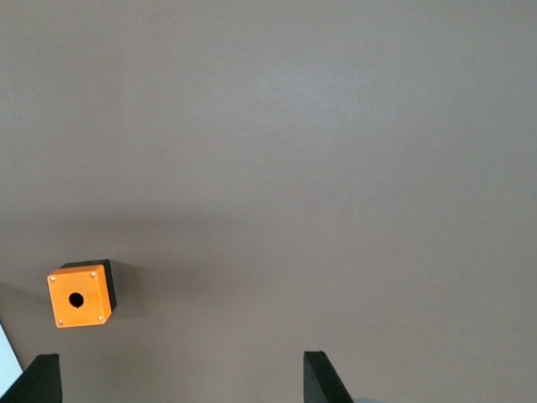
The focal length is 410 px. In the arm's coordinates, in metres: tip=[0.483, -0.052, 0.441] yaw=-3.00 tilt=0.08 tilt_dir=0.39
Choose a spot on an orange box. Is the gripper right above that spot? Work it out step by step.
Orange box: at (82, 289)
Where the gripper would land: (224, 206)
Error right in the image ≈ -0.196 m
Error up in the image ≈ -0.106 m
Image right, in the arm's axes = (cos(yaw), sin(yaw)) = (cos(-3.00), sin(-3.00)) = (-0.990, -0.141)
Image up, in the arm's axes = (-sin(yaw), cos(yaw)) = (0.141, -0.990)
Move = error right × image right + error up × image up = -0.196 × (-0.990, -0.141) + (-0.106) × (0.141, -0.990) = (0.179, 0.133) m
Target = tip + move = (0.483, -0.052) + (0.179, 0.133) = (0.662, 0.081) m
Length of the move = √(0.179² + 0.133²) = 0.223 m
Lined up (within 0.02 m)? 0.223 ≥ 0.02, so no
